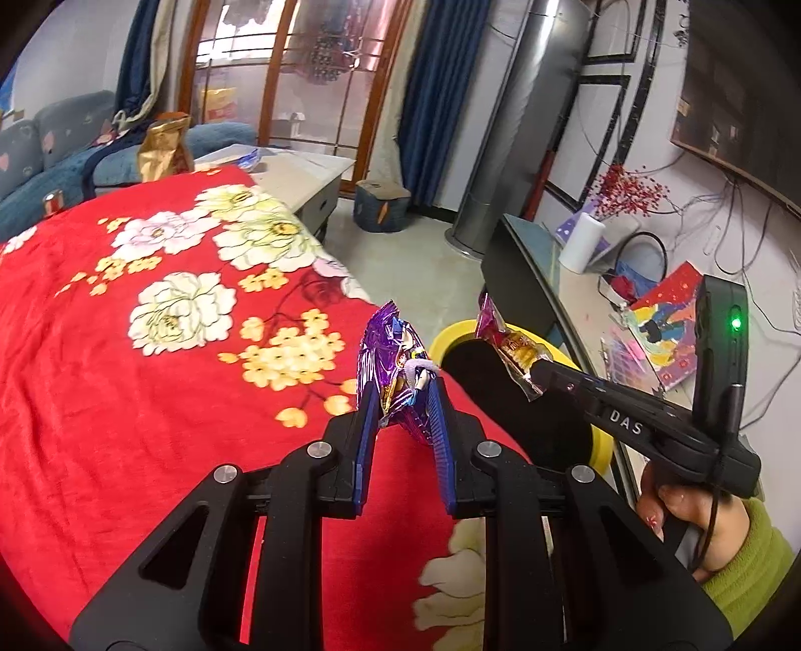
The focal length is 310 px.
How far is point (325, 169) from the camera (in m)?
1.143
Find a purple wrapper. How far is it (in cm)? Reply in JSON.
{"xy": [396, 366], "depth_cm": 12.5}
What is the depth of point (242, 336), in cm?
23.1
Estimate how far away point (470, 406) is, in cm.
23.6
